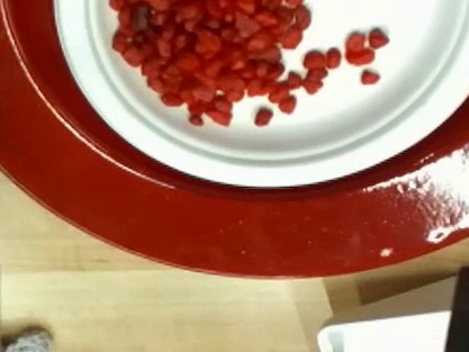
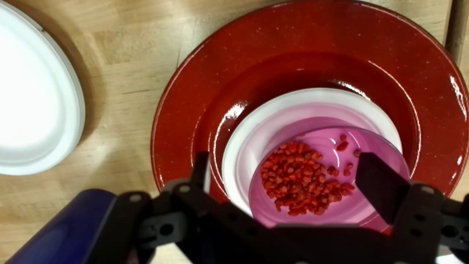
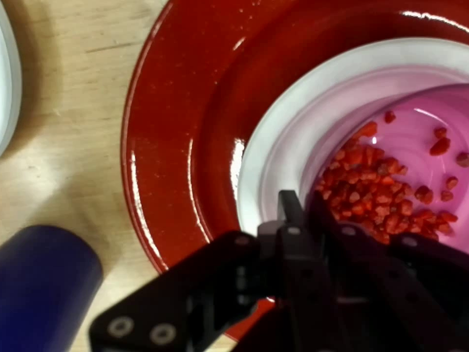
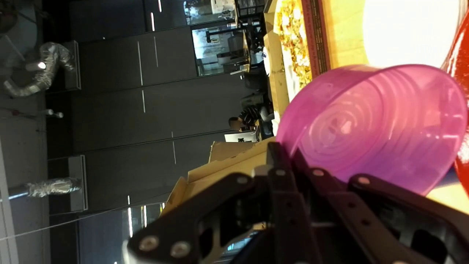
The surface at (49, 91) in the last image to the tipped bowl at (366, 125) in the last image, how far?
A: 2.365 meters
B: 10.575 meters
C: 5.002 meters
C
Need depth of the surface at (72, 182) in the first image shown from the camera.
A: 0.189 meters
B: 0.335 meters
B
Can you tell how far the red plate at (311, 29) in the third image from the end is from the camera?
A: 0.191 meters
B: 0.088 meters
A
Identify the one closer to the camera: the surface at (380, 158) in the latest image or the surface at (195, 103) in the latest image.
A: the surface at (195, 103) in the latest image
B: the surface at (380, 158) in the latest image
B
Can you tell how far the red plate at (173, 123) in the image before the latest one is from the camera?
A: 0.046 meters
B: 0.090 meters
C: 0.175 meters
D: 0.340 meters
C
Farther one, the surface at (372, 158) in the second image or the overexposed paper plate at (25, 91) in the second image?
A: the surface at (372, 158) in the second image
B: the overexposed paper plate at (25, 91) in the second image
B
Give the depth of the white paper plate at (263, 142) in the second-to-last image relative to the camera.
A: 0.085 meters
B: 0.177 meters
B
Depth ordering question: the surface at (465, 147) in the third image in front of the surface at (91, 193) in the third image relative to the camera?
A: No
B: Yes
B
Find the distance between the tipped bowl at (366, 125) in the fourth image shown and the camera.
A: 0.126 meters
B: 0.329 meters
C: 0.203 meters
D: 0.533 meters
C
